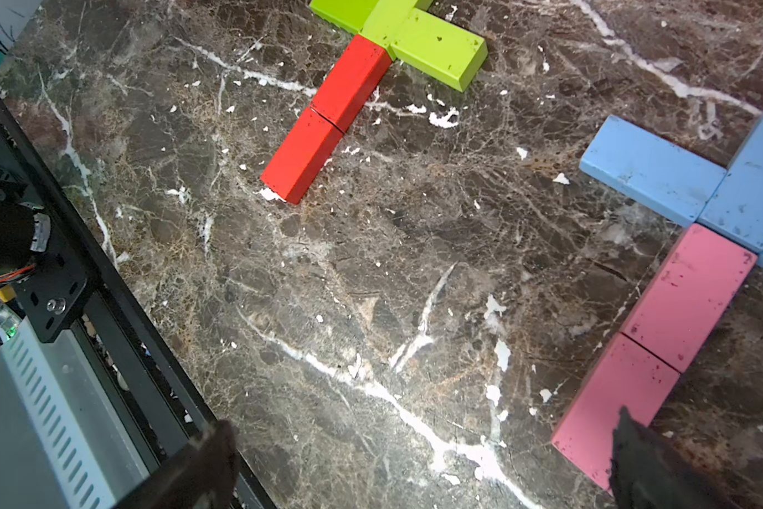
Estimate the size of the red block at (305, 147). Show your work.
Physical size: about 6.0 cm
Opposite edges: (276, 193), (325, 119)
Size in pixels = sqrt((325 - 276)^2 + (193 - 119)^2) = 89 px
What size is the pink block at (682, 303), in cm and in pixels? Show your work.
Physical size: about 6.0 cm
Opposite edges: (651, 352), (725, 238)
Size in pixels = sqrt((725 - 651)^2 + (352 - 238)^2) = 136 px
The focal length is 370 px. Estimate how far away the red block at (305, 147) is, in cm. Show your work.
Depth = focal length * physical size / size in pixels = 370 * 6.0 / 89 = 24.9 cm
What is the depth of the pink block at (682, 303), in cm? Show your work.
Depth = focal length * physical size / size in pixels = 370 * 6.0 / 136 = 16.3 cm
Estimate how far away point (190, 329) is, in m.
0.283
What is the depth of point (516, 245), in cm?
21.8
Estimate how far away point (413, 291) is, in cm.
23.3
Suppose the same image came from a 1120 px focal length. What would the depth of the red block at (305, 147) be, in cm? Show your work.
Depth = focal length * physical size / size in pixels = 1120 * 6.0 / 89 = 75.5 cm
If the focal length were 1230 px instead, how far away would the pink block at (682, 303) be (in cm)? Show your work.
Depth = focal length * physical size / size in pixels = 1230 * 6.0 / 136 = 54.3 cm
